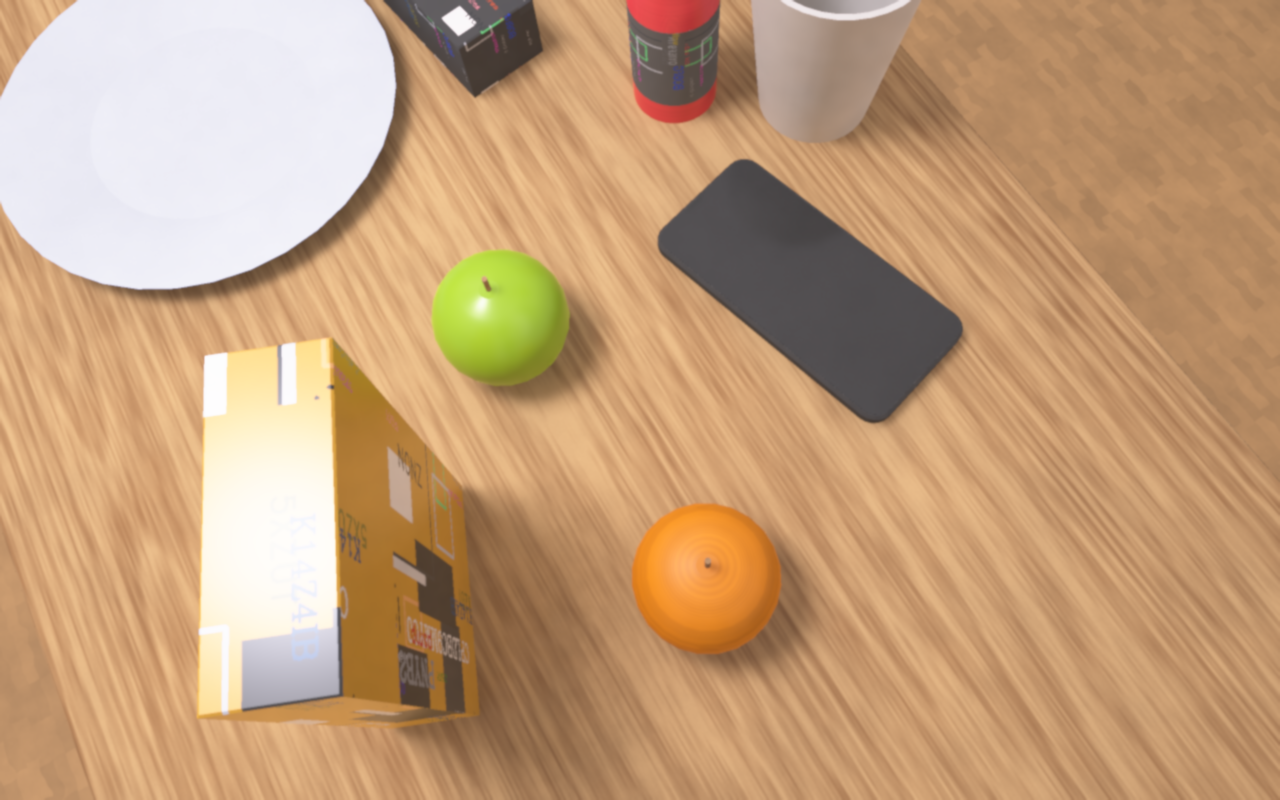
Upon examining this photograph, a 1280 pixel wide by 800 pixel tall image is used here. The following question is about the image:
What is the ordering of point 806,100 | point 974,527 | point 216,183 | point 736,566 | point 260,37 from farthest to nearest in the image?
point 260,37, point 216,183, point 806,100, point 974,527, point 736,566

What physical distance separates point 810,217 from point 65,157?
0.400m

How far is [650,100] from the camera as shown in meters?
0.496

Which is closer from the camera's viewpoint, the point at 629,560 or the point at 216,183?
the point at 629,560

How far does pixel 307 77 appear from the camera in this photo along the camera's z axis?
526mm

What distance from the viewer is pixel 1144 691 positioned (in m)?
0.399

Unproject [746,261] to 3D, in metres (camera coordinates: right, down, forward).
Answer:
(0.053, -0.069, 0.469)

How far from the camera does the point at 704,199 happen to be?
48.2 cm

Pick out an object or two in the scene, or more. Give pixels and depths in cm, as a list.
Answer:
- phone (810, 289): 46.2 cm

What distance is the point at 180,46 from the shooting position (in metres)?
0.537

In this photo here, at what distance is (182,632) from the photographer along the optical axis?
1.401 ft

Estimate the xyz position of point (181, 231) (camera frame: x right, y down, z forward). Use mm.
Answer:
(-239, -88, 491)

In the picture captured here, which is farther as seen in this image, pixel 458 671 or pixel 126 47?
pixel 126 47

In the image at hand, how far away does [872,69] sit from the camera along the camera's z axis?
442 millimetres

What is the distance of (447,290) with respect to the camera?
420mm

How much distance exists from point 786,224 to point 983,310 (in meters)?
0.106

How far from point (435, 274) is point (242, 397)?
8.59 inches

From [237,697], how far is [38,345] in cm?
32.7
